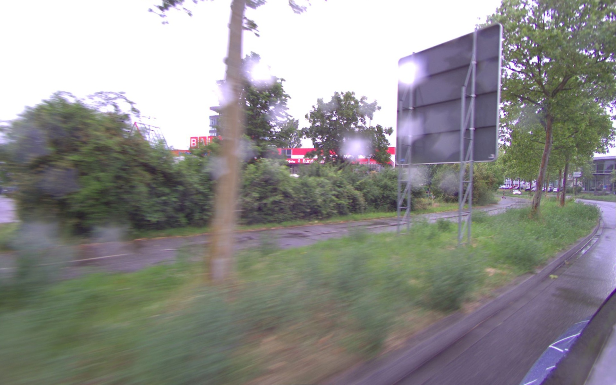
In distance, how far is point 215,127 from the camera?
19953mm

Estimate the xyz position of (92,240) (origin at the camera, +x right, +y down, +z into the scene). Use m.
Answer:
(-5.31, 1.25, 8.00)

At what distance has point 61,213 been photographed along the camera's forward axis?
826 centimetres

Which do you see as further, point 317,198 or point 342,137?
point 342,137

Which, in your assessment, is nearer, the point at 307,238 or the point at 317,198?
the point at 307,238

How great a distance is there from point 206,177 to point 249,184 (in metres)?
1.97

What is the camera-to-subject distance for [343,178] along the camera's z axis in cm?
1549

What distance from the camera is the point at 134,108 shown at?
9.77m

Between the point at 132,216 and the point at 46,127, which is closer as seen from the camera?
the point at 46,127

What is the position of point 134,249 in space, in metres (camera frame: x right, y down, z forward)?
(-4.75, 1.63, 8.94)

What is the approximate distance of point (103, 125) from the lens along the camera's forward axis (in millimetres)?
8674

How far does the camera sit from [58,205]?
8.34 metres

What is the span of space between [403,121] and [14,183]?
394 inches

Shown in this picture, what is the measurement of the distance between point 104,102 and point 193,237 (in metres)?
4.84

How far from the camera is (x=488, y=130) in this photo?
7613mm

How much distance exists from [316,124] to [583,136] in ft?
58.1

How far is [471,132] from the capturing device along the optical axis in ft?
26.1

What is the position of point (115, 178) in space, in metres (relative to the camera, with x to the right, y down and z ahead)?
(-5.26, -0.28, 8.92)

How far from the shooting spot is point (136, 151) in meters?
9.16

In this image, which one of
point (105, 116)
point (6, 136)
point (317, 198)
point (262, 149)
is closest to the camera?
point (6, 136)

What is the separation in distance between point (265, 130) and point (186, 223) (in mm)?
13449

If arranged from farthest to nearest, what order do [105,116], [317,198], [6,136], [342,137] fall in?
[342,137], [317,198], [105,116], [6,136]

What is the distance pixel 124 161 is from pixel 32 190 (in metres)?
2.14
